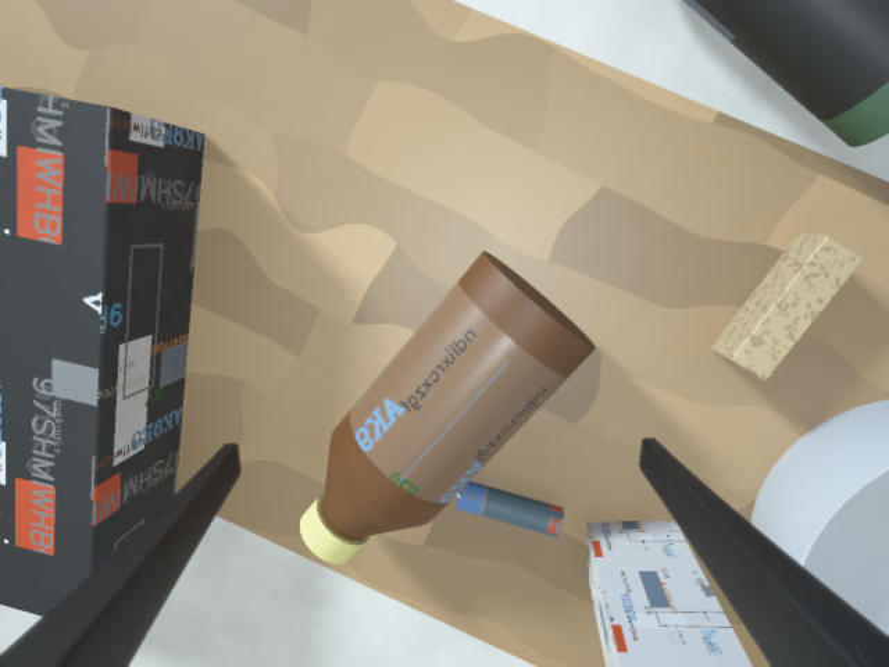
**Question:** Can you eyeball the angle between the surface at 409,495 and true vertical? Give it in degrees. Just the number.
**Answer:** 70

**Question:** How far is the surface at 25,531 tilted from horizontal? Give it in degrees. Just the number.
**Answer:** 0

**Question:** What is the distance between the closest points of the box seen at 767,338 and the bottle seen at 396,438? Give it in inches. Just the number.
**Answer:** 2.2

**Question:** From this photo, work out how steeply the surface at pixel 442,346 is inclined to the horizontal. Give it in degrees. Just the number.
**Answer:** 38

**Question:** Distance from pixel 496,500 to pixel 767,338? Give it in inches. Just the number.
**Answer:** 5.3

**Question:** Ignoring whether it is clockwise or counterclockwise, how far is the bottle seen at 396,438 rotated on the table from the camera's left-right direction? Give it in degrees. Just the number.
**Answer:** 50

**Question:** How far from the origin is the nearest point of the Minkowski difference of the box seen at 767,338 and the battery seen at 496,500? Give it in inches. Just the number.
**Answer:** 4.0

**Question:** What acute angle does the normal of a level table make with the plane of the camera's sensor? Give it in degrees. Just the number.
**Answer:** 76

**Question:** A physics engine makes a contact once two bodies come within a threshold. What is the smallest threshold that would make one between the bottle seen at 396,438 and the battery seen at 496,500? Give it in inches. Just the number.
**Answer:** 0.4

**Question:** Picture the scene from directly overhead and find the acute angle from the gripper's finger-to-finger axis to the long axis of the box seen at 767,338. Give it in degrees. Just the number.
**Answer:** 59

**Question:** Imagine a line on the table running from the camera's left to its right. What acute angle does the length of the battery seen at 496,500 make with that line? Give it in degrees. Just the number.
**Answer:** 14

